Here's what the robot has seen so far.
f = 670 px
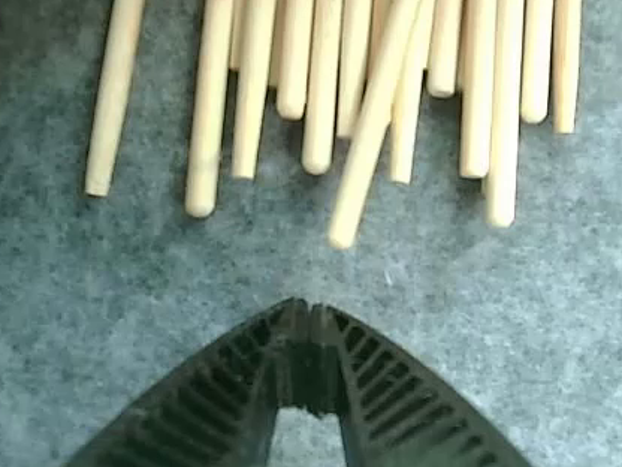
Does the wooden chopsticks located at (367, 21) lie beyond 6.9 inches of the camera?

no

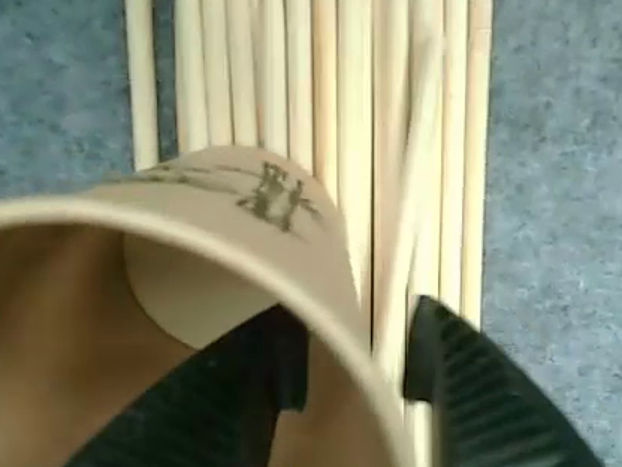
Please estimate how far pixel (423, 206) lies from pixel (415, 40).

1.7 inches

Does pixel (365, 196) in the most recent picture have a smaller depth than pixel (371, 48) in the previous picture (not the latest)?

no

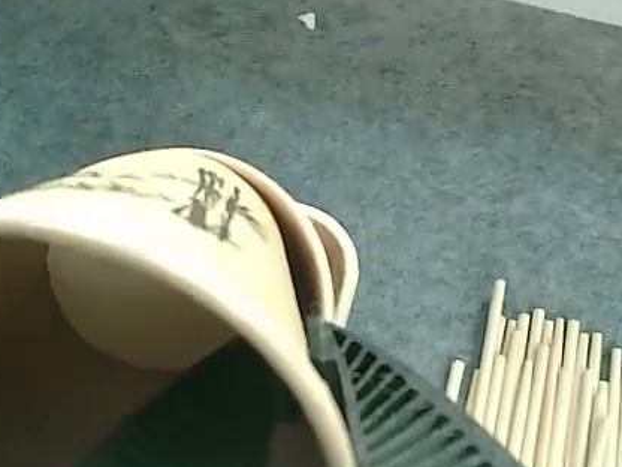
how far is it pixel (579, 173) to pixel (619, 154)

1.0 inches

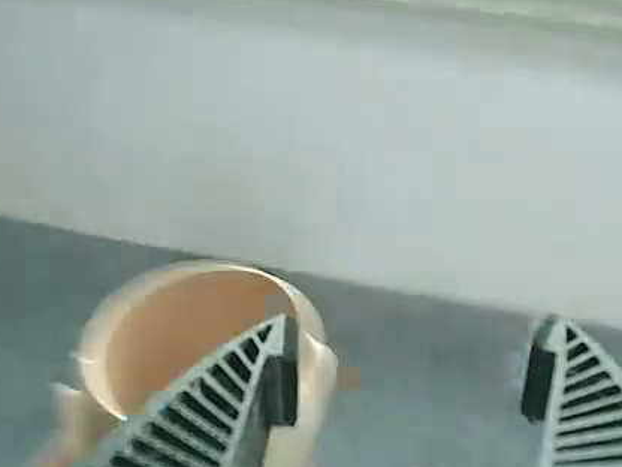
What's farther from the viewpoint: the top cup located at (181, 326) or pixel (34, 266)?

pixel (34, 266)

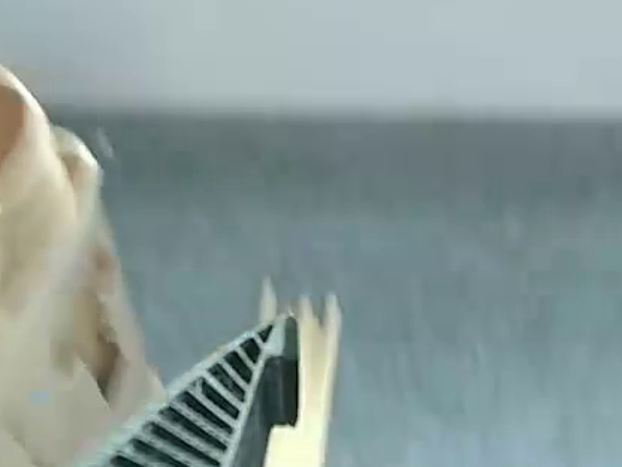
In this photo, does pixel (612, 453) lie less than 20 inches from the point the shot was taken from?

yes

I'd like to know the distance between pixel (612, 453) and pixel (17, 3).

20.0 inches

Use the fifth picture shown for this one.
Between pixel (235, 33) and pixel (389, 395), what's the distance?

12.0 inches

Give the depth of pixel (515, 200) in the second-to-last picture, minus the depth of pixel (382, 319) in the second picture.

11.1 inches

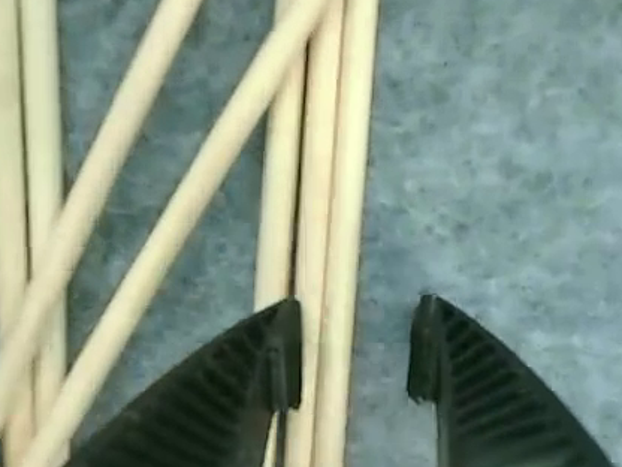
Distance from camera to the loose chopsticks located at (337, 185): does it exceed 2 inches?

yes

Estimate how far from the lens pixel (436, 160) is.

4.8 inches

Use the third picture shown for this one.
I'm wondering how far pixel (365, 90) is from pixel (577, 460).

8.4 inches

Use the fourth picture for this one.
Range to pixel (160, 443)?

3.7 inches

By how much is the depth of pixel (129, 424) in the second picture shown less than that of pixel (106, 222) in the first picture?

1.6 inches

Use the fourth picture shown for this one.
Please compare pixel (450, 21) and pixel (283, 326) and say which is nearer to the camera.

pixel (283, 326)

